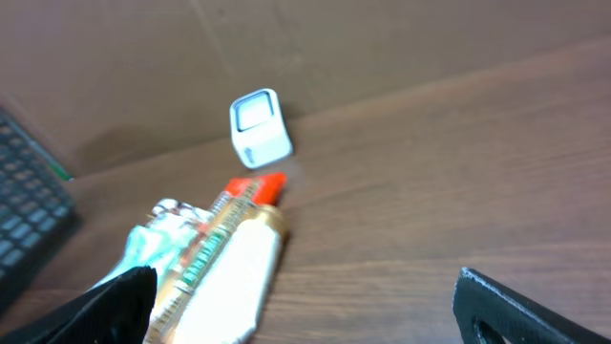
(1) Would you say the surface at <200, 254> lies more than 6 inches from where the camera is? True or false?
Solution: True.
(2) which one closer to camera, the surface at <470, 313> or the surface at <342, 198>?
Solution: It's the surface at <470, 313>.
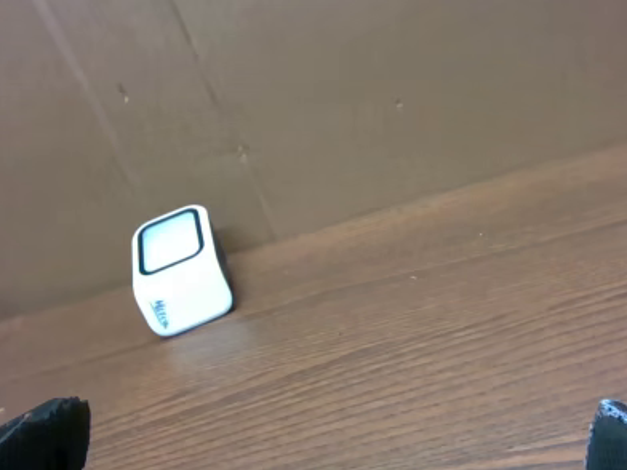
(3) Would you say the surface at <467, 315> lies more than 40 inches from where the camera is? True or false?
Solution: False.
(4) which one closer to camera, the surface at <418, 442> or the surface at <402, 307>?
Solution: It's the surface at <418, 442>.
